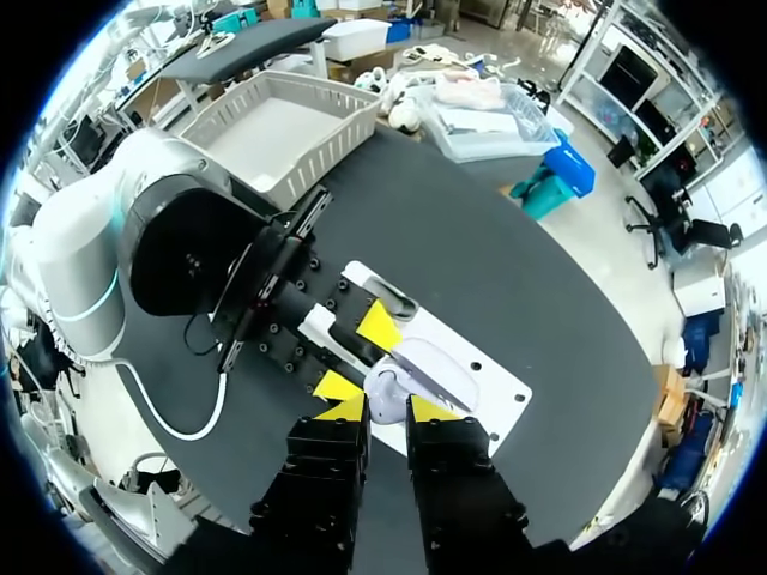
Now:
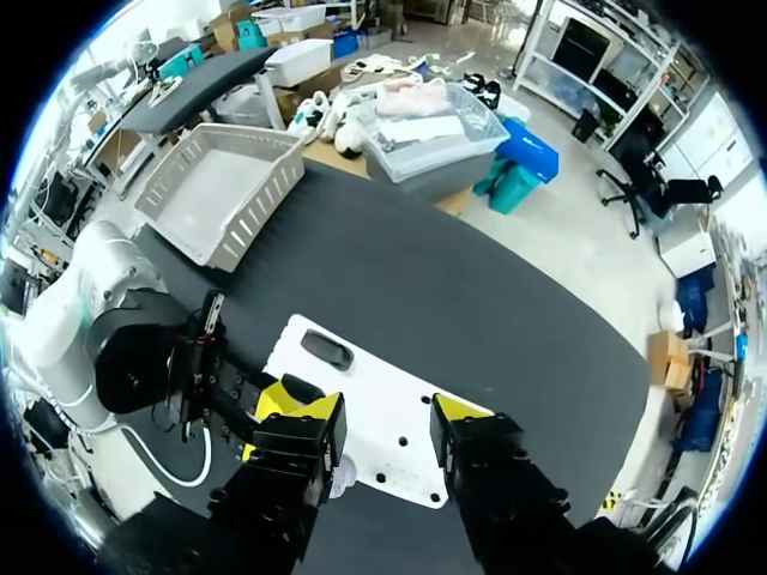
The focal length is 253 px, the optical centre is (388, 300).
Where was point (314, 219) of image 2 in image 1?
[381, 176]
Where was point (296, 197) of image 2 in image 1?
[363, 152]
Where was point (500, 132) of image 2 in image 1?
[552, 138]
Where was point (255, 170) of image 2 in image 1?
[323, 121]
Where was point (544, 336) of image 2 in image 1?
[580, 326]
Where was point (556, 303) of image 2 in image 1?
[592, 300]
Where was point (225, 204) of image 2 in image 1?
[289, 146]
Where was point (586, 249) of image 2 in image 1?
[605, 270]
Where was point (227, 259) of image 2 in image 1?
[286, 196]
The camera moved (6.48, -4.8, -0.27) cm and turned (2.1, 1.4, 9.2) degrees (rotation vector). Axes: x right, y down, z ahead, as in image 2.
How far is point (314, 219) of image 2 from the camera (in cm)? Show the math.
Same point in image 1: (381, 176)
Lens distortion: too large to triangulate
Estimated depth: about 36.2 cm
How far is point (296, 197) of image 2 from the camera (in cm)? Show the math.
Same point in image 1: (363, 152)
Lens distortion: too large to triangulate
Estimated depth: about 37.3 cm
